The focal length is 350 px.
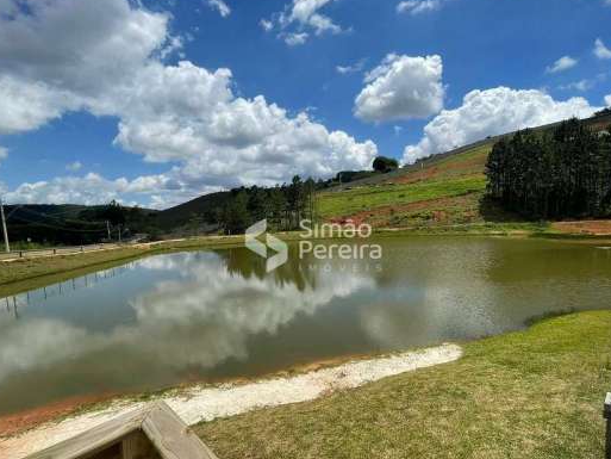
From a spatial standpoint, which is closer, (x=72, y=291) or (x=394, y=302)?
(x=394, y=302)

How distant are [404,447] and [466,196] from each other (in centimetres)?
6362

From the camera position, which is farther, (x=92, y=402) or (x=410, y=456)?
(x=92, y=402)

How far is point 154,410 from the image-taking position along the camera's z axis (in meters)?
1.55

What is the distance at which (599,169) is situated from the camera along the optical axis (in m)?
48.6

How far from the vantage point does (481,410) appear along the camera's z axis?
224 inches

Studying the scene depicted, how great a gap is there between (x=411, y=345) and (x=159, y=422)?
437 inches

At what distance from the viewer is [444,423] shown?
214 inches

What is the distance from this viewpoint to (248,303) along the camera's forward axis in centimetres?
1820

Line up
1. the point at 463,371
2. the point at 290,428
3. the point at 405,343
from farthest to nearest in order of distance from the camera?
the point at 405,343 > the point at 463,371 > the point at 290,428

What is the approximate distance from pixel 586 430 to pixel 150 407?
6.15 metres

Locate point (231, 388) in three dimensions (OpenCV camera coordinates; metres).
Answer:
(-2.02, 4.36, 9.29)

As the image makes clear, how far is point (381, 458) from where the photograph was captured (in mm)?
4783

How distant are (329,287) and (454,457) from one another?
15.8 m

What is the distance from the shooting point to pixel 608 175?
48.5m

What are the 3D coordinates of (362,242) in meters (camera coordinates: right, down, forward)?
(7.35, 1.82, 44.28)

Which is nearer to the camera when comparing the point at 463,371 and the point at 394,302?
the point at 463,371

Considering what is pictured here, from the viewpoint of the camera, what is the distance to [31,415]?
9091mm

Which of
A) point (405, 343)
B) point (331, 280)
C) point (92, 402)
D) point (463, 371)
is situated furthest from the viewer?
point (331, 280)

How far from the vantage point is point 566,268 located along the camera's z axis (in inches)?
831

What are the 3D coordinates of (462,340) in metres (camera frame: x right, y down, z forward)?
(5.34, 3.79, 11.43)

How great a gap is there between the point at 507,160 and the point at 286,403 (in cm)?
6110

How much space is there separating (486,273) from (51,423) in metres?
21.7
